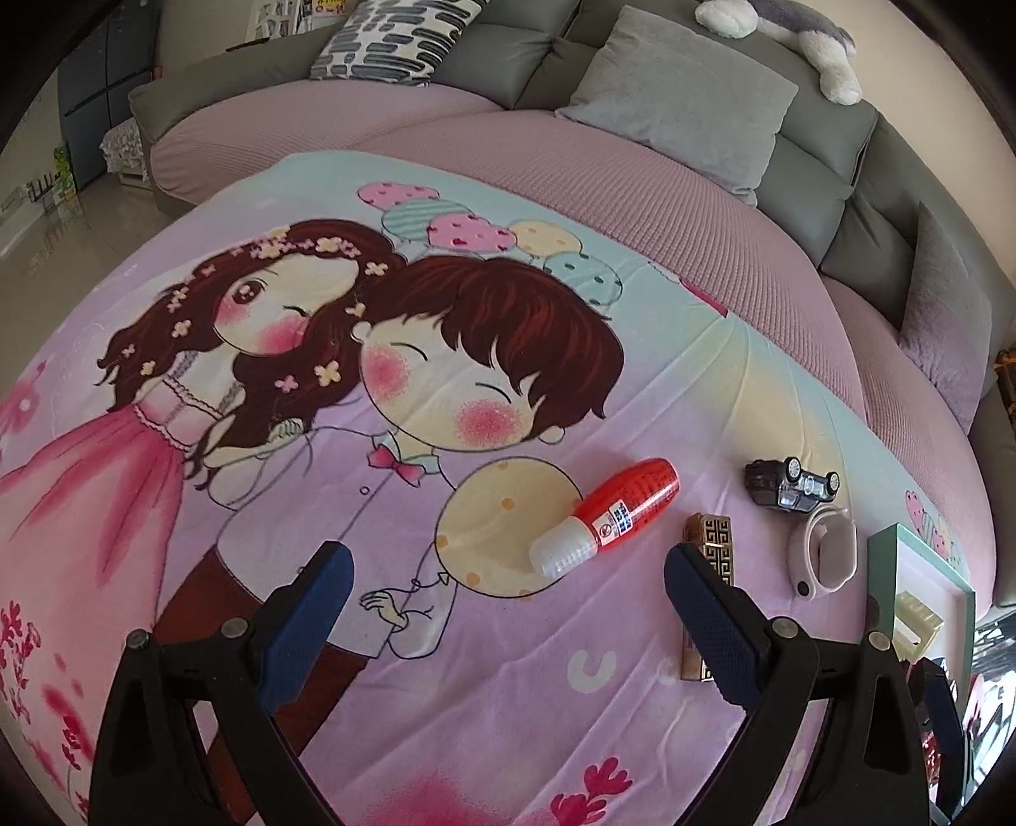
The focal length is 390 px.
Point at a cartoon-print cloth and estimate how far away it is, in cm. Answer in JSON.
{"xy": [502, 695], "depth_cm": 12.6}
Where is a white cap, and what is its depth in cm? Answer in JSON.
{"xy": [566, 546], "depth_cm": 14.8}
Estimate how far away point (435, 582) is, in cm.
14.4
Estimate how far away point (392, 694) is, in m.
0.117
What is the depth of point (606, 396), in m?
0.202
